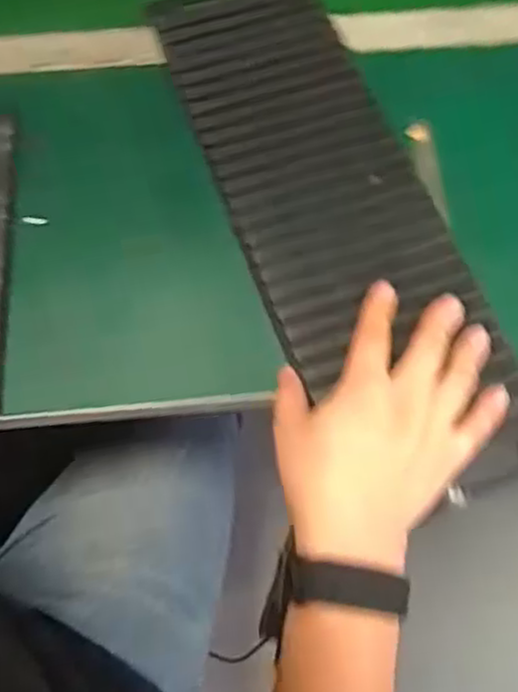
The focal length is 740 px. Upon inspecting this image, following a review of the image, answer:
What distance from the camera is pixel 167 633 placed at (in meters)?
0.61

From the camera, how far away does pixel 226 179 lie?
0.53m

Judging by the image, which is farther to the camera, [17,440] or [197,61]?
[17,440]

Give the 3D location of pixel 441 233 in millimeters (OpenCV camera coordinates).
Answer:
(126, -78, 506)

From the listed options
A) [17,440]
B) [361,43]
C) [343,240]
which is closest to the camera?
[343,240]

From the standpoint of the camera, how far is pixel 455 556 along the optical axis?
1493 mm

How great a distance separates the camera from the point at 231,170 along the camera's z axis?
53.3cm

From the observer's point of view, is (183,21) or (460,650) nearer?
(183,21)

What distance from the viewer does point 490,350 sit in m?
0.47

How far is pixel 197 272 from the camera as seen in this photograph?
68.0cm

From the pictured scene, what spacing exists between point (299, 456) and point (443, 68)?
36.0cm

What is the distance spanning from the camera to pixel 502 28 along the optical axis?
63.1cm

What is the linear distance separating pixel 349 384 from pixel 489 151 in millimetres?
275

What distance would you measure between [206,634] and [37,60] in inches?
19.58

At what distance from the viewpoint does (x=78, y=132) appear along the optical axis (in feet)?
1.99

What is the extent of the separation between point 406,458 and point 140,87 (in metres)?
0.38

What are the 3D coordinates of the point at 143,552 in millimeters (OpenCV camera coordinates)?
(-97, 173, 637)

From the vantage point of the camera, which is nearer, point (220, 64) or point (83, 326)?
point (220, 64)

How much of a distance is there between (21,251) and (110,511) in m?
0.24

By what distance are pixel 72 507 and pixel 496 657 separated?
1008 millimetres

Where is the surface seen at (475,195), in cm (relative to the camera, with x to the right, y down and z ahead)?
(18.1, -12.6, 61.0)

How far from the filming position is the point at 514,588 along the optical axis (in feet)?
4.65

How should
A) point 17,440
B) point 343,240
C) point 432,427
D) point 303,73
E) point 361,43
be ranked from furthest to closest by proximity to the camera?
point 17,440, point 361,43, point 303,73, point 343,240, point 432,427
